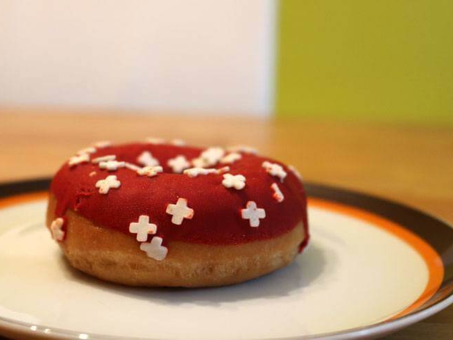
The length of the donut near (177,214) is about 3.5 inches.
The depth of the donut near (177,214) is 12.1 inches.
